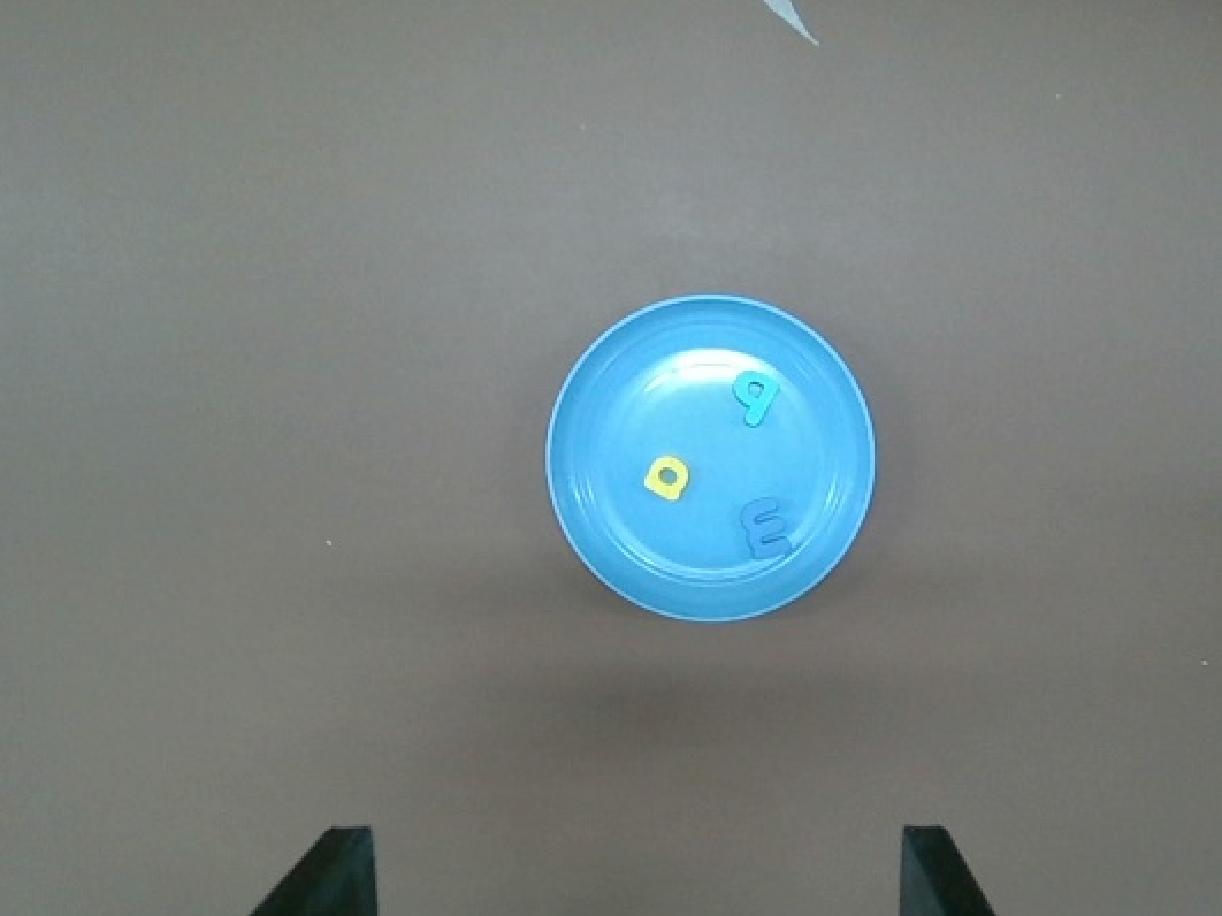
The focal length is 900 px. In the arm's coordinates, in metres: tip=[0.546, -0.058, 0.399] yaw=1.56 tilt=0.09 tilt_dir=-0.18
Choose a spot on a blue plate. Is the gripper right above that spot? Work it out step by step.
Blue plate: pixel (714, 431)
Going straight down, the gripper lands at: (690, 497)
Gap right in the picture ≈ 0.016 m
Gap up in the picture ≈ 0.041 m
Picture right, in the arm's axes = (cos(yaw), sin(yaw)) = (cos(1.56), sin(1.56)) = (0.011, 1.000)
Picture up, in the arm's axes = (-sin(yaw), cos(yaw)) = (-1.000, 0.011)
Move = gap right × picture right + gap up × picture up = 0.016 × (0.011, 1.000) + 0.041 × (-1.000, 0.011) = (-0.041, 0.016) m
Target = tip + move = (0.546, -0.058) + (-0.041, 0.016) = (0.505, -0.042) m
Distance to move = √((-0.041)² + 0.016²) = 0.044 m
Lined up (within 0.02 m)? 0.044 ≥ 0.02, so no
